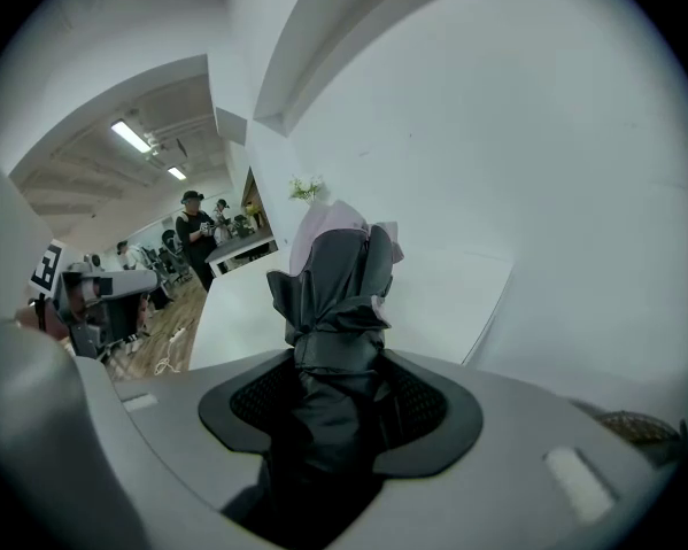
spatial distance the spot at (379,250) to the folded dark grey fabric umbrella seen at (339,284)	3.5cm
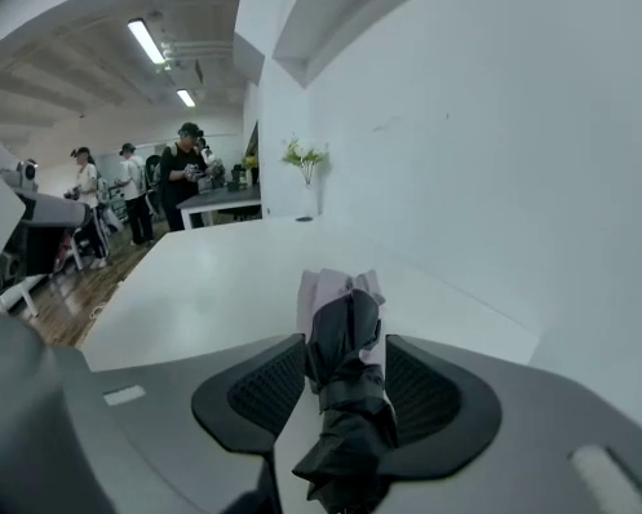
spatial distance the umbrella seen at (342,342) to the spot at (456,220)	26.0cm
